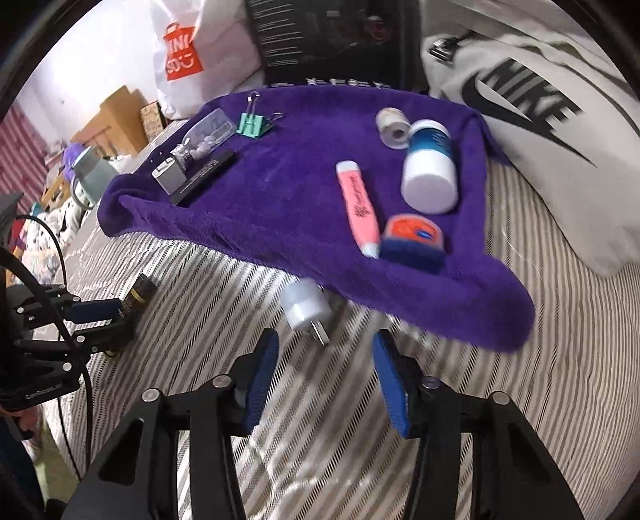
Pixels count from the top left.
What is the distance between the camera and the spot at pixel (x=425, y=338)? Answer: Approximately 12.0 cm.
Distance of the spot at pixel (x=335, y=88) relative to the spot at pixel (x=375, y=358)? Answer: Approximately 25.9 cm.
how far is it the spot at pixel (x=419, y=237) to the spot at pixel (x=425, y=338) Answer: Approximately 5.4 cm.
Nearer to camera: the spot at pixel (x=241, y=457), or the spot at pixel (x=520, y=231)? Answer: The spot at pixel (x=241, y=457).
How far from the camera would you say the spot at pixel (x=335, y=88) is? Answer: Approximately 21.1 cm.
Let me know the depth of the spot at pixel (x=419, y=237). Answer: Approximately 12.0 cm.
